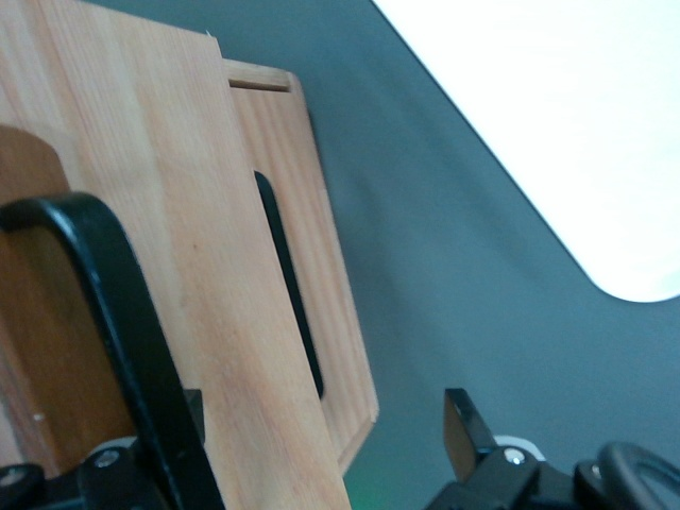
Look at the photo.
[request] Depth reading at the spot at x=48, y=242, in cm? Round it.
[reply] 12 cm
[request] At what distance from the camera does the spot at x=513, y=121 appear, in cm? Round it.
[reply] 29 cm
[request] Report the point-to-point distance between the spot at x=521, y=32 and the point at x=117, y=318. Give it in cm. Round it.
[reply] 30 cm
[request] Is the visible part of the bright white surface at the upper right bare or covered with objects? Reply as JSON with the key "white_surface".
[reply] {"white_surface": "bare"}
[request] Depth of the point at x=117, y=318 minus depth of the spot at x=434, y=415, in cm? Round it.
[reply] -30 cm
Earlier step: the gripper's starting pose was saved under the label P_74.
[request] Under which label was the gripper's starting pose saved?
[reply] The starting pose was saved under the label P_74.
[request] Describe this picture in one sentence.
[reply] A close, tilted view shows pale wooden panels, one with a long slot, beside a blue-grey surface, with a bright white shape at the upper right and black metal parts in front.
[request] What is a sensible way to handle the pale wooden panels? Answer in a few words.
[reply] Grip gently, avoid scratching the wood.
